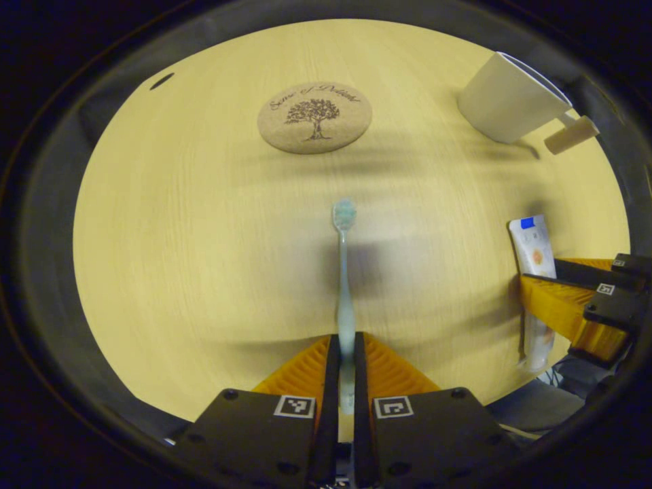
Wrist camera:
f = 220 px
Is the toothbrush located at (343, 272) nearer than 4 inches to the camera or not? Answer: Nope.
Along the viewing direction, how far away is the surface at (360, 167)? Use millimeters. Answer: About 141 millimeters.
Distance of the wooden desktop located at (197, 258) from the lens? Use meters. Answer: About 0.144 meters.
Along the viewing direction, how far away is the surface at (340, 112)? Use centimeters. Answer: About 14.5 centimeters.
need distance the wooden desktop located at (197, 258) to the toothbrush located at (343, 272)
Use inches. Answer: About 4.3 inches.
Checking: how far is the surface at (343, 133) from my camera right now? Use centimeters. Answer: About 14.3 centimeters.
